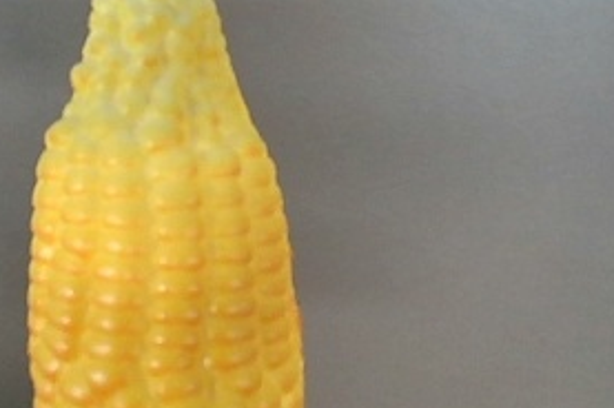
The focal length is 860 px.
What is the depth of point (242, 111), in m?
0.138
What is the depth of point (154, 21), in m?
0.134
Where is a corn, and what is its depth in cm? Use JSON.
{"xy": [167, 322], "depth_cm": 12.2}
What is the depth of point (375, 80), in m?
0.306
